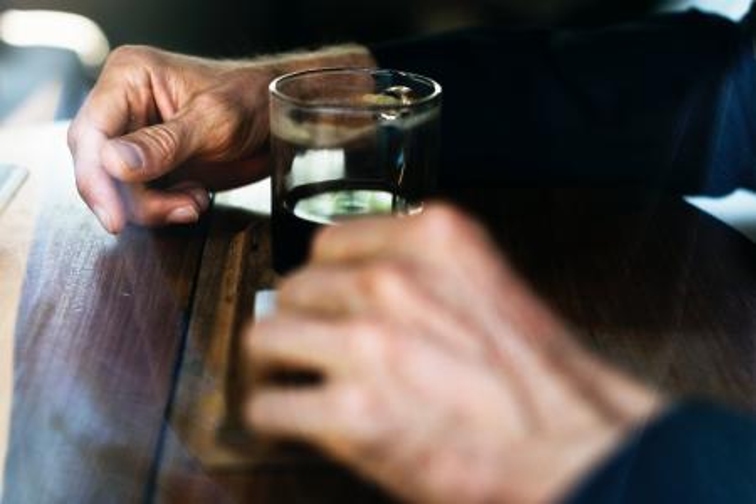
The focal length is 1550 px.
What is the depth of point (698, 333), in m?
0.67
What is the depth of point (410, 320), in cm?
54.1
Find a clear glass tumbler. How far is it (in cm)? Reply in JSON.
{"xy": [348, 150], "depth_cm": 70.0}
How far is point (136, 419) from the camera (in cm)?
61.5
